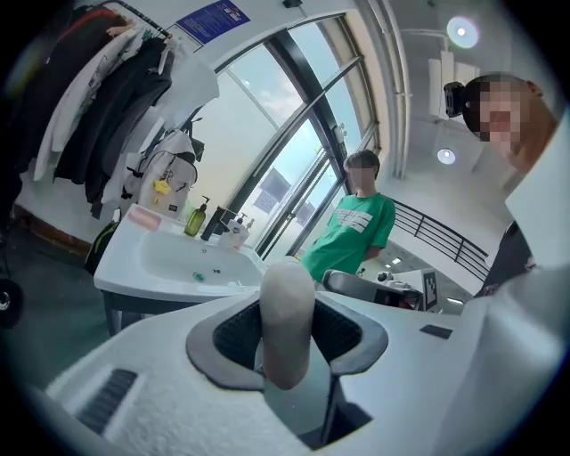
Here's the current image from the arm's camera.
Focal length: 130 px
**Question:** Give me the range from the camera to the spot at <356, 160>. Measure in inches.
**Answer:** 30.7 inches

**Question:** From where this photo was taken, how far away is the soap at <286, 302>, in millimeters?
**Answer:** 71 millimeters

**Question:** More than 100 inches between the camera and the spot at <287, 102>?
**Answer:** No

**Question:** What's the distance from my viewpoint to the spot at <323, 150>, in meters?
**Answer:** 1.992 meters

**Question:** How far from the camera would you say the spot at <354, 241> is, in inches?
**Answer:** 29.2 inches

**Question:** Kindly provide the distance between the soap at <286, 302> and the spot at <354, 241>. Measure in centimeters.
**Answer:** 78.5 centimeters

